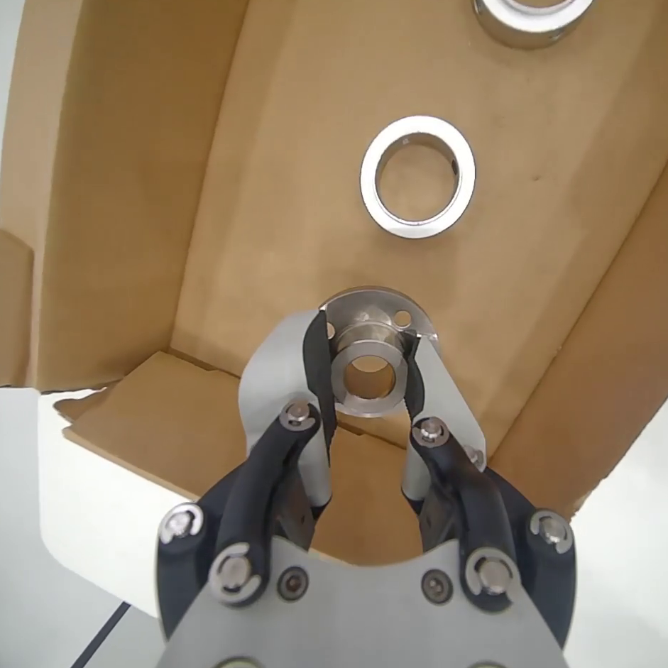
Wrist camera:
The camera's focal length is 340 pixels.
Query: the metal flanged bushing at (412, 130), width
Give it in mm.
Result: Approximately 48 mm.
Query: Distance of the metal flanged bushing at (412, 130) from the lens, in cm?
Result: I'd estimate 13.8 cm.
